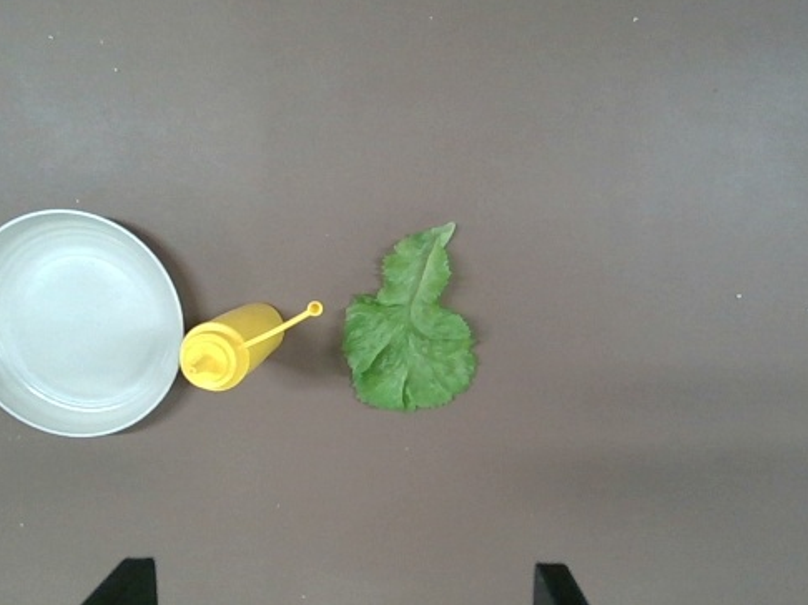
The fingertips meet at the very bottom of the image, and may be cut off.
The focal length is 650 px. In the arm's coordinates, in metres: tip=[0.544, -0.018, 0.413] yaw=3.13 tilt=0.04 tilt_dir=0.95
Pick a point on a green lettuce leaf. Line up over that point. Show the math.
Green lettuce leaf: at (409, 348)
Spot straight below the gripper: (387, 343)
Gap right in the image ≈ 0.019 m
Gap up in the image ≈ -0.004 m
Image right, in the arm's axes = (cos(yaw), sin(yaw)) = (cos(3.13), sin(3.13)) = (-1.000, 0.012)
Image up, in the arm's axes = (-sin(yaw), cos(yaw)) = (-0.012, -1.000)
Move = gap right × image right + gap up × image up = 0.019 × (-1.000, 0.012) + (-0.004) × (-0.012, -1.000) = (-0.019, 0.004) m
Goal = tip + move = (0.544, -0.018) + (-0.019, 0.004) = (0.525, -0.014) m
Distance to move = √((-0.019)² + 0.004²) = 0.019 m
Lined up before moving (within 0.02 m)? 0.019 < 0.02, so yes
